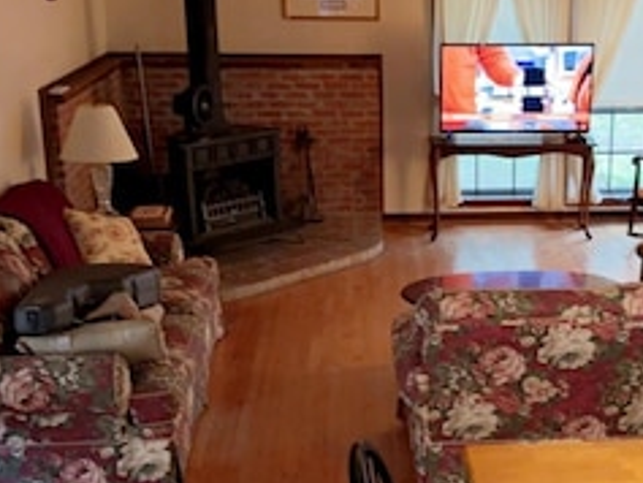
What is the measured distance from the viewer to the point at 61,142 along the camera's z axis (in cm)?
681

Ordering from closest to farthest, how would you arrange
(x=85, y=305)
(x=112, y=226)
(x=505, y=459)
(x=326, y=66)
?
(x=505, y=459), (x=85, y=305), (x=112, y=226), (x=326, y=66)

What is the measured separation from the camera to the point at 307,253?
750 cm

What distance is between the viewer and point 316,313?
261 inches

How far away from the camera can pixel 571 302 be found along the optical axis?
412 cm

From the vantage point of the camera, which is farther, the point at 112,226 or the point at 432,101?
the point at 432,101

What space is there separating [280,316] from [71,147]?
4.80 ft

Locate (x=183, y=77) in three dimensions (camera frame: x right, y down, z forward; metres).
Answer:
(-0.96, -1.15, 8.27)

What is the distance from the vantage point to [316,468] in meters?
4.75

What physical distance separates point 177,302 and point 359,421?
1071 millimetres

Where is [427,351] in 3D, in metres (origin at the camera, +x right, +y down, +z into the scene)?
(0.39, 0.40, 4.16)

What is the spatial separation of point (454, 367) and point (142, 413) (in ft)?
3.94

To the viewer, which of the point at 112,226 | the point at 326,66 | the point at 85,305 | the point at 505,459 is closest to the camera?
the point at 505,459

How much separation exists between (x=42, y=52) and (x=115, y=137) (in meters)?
0.76

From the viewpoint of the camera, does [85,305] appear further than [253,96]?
No

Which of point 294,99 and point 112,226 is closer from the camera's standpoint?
point 112,226

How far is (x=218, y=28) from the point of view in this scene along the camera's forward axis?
26.6 feet

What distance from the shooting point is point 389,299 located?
6.84 m

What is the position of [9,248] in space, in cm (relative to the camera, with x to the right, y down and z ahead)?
(-131, 3, 507)

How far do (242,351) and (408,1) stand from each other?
10.8 ft

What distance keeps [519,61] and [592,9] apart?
2.28 ft

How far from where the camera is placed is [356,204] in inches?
329

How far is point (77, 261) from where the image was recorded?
18.5ft
